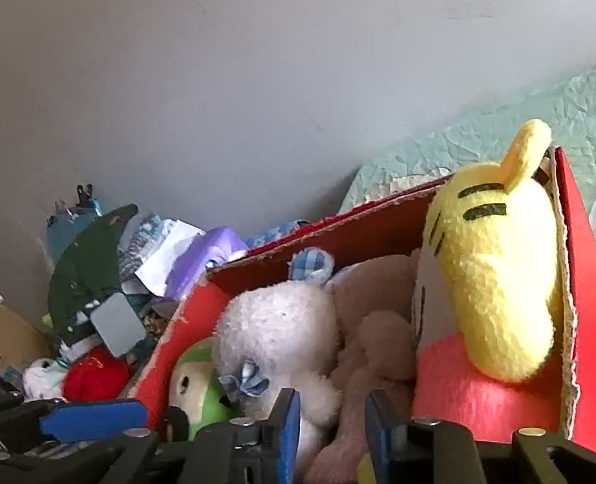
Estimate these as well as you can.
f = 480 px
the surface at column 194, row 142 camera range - 75.9 cm
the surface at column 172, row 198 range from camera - 86.0 cm
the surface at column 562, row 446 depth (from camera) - 7.3 cm
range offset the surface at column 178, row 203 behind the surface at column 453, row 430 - 77.9 cm
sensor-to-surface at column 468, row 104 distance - 57.1 cm
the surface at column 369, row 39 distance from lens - 55.9 cm
